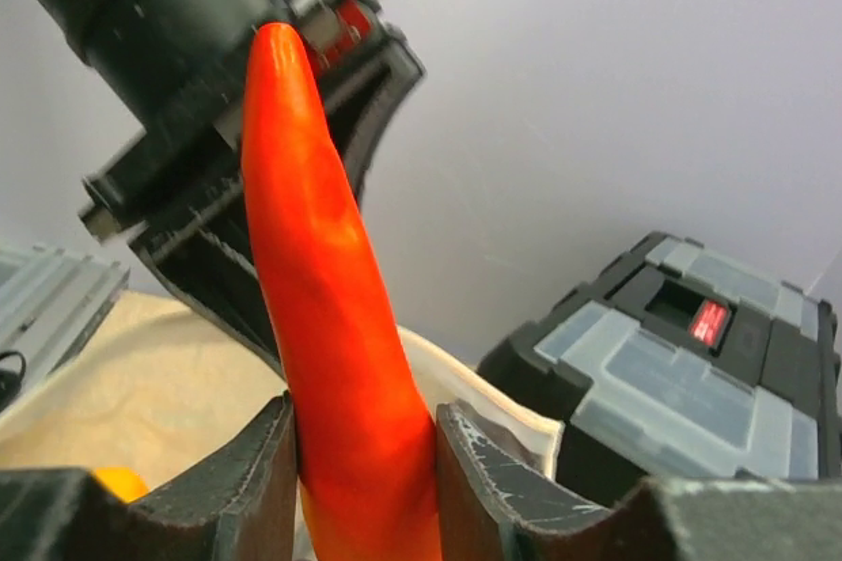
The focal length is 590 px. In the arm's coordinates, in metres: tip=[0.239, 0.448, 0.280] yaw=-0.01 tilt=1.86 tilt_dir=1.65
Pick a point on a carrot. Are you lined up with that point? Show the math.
Carrot: pixel (315, 231)
Going straight down, the gripper lands at: (315, 557)
Gap right in the image ≈ -0.025 m
Gap up in the image ≈ -0.009 m (measured in the arm's xy plane; from this camera angle, the point appears above the landing spot)
Image right, in the arm's axes = (cos(yaw), sin(yaw)) = (cos(-0.01), sin(-0.01)) = (1.000, -0.010)
Image up, in the arm's axes = (-sin(yaw), cos(yaw)) = (0.010, 1.000)
Move = gap right × image right + gap up × image up = -0.025 × (1.000, -0.010) + (-0.009) × (0.010, 1.000) = (-0.025, -0.009) m
New position = tip + move = (0.239, 0.448) + (-0.025, -0.009) = (0.214, 0.439) m
Length of the move = √((-0.025)² + (-0.009)²) = 0.027 m
Lined up (within 0.02 m)? 0.027 ≥ 0.02, so no
